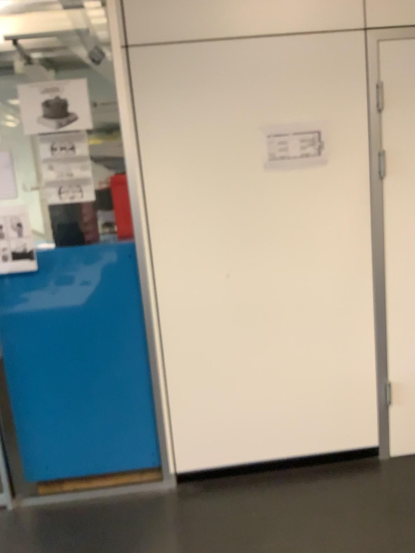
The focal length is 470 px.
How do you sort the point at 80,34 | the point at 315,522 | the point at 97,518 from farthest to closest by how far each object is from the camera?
the point at 80,34 → the point at 97,518 → the point at 315,522

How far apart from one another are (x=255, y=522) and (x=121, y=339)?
1019 mm

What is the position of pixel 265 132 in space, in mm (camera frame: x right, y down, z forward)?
(262, -652, 2137)

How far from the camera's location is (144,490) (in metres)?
2.37

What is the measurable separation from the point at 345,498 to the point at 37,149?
211 cm

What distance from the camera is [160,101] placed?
207 centimetres

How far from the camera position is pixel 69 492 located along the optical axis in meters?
2.37

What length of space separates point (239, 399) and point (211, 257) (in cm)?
73

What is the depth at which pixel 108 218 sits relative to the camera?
9.48ft

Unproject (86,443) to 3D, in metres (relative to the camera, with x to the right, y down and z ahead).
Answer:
(-0.61, 0.84, 2.35)

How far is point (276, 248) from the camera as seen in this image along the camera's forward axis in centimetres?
223

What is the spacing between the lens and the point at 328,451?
8.00ft

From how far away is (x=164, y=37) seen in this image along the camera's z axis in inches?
79.6

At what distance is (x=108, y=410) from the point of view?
7.65ft

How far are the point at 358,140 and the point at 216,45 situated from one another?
77 cm

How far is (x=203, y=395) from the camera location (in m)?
2.32

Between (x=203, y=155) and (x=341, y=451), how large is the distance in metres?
1.66

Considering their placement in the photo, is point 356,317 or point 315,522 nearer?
point 315,522

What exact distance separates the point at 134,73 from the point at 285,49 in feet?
2.22

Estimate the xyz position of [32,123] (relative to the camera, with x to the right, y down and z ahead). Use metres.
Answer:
(-0.76, -0.66, 2.04)

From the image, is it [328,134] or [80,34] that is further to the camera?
[80,34]

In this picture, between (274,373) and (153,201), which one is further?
(274,373)

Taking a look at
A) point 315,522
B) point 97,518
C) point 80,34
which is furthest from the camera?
point 80,34
